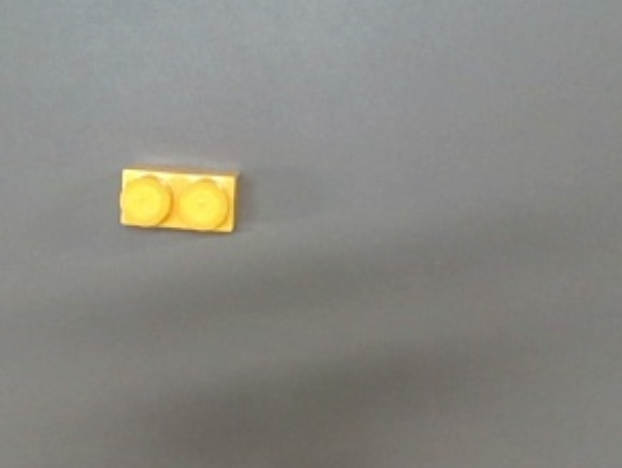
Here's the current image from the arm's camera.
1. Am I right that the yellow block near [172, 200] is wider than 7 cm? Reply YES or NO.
NO
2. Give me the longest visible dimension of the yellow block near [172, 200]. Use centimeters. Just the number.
6.2
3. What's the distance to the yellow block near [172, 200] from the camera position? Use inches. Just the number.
18.1
